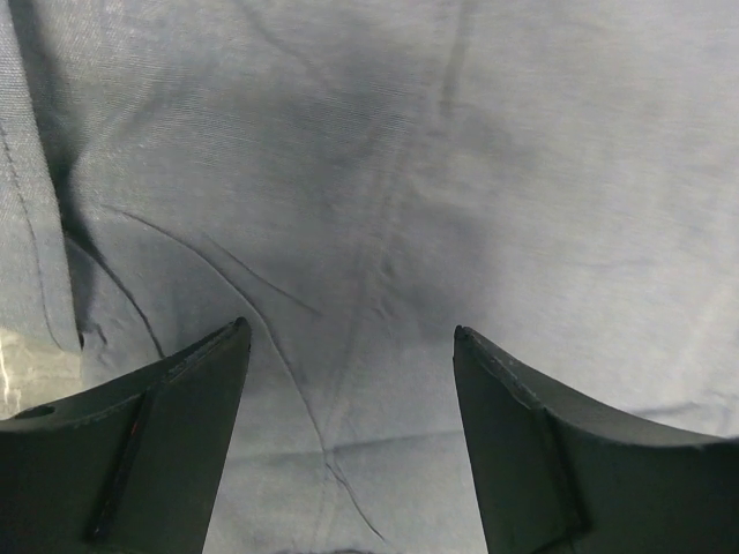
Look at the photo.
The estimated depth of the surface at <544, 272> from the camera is 0.18 m.
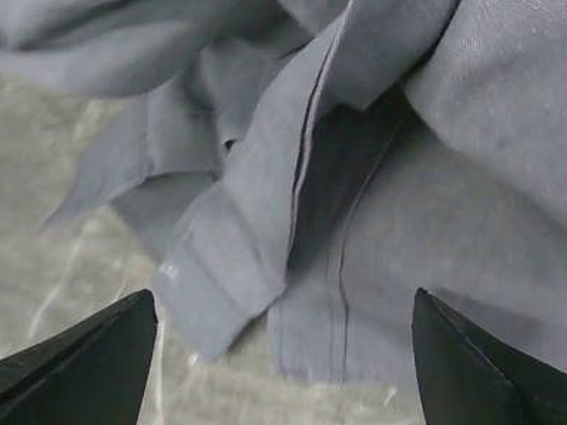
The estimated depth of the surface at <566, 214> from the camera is 0.13 m.
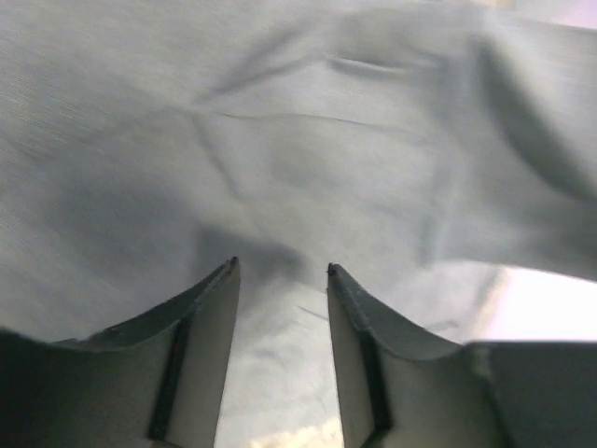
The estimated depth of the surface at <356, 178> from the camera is 0.23 m.
